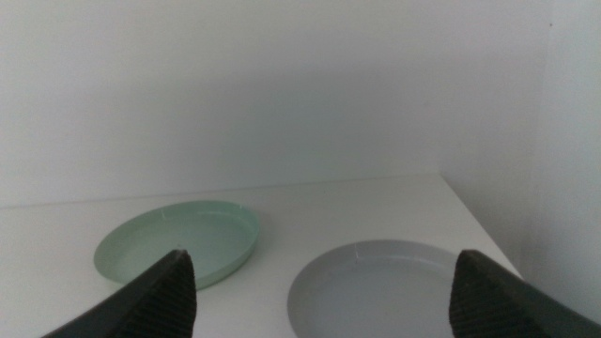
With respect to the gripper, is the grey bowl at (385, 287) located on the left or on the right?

right

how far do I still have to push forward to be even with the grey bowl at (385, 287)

0.254 m

